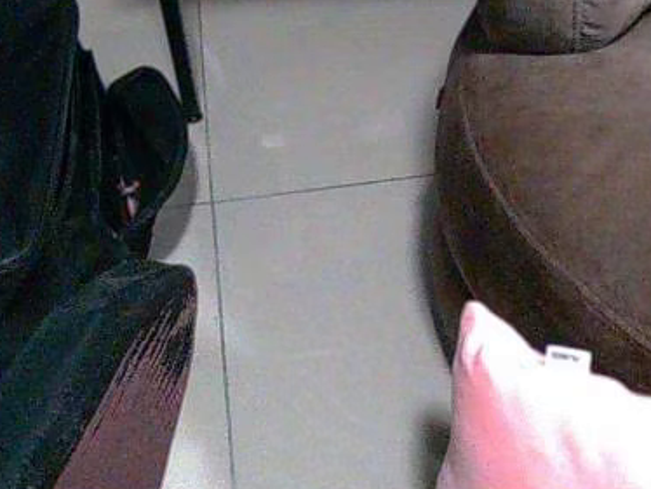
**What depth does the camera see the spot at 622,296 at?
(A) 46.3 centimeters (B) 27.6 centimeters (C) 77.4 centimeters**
(A) 46.3 centimeters

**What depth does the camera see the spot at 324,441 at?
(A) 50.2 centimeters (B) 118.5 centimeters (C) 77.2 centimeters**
(C) 77.2 centimeters

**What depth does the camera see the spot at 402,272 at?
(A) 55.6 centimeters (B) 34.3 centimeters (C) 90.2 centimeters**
(C) 90.2 centimeters

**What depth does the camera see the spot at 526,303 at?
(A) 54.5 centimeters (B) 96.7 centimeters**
(A) 54.5 centimeters

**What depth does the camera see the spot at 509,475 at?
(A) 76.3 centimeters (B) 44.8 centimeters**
(B) 44.8 centimeters

